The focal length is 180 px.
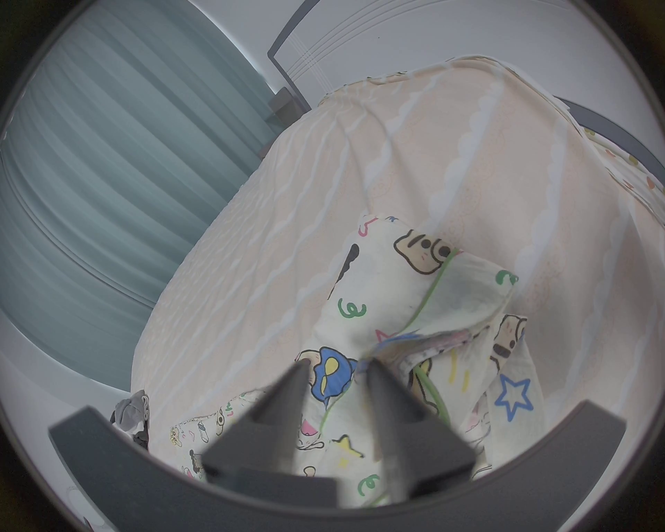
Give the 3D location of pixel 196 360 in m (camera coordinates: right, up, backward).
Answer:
(-0.269, -0.186, -0.274)

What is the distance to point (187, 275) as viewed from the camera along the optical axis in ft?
1.939

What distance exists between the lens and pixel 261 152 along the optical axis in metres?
1.025

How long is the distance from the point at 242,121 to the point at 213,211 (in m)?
0.636

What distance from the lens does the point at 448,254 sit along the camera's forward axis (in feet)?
0.330

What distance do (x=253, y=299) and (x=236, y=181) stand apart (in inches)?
44.15

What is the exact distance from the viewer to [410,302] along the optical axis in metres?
0.109

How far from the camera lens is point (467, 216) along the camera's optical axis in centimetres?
10.8

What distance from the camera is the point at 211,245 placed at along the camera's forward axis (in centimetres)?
57.5

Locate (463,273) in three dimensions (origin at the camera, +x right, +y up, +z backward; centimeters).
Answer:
(8.1, -0.5, -9.5)

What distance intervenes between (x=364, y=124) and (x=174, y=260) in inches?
55.98

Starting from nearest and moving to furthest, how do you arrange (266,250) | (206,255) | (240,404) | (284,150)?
(240,404) → (266,250) → (284,150) → (206,255)

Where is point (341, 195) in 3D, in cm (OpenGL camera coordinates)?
(1.1, 8.7, -21.4)

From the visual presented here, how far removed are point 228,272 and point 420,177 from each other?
0.395 meters

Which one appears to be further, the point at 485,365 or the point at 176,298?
the point at 176,298

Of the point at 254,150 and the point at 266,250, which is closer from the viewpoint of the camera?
the point at 266,250

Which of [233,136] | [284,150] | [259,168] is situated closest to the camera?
[284,150]

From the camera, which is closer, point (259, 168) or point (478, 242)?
point (478, 242)

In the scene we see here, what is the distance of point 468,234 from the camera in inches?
4.19

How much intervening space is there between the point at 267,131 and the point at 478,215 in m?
1.395

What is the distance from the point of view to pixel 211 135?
816mm

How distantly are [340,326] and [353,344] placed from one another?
17mm

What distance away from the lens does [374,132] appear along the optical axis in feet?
0.545
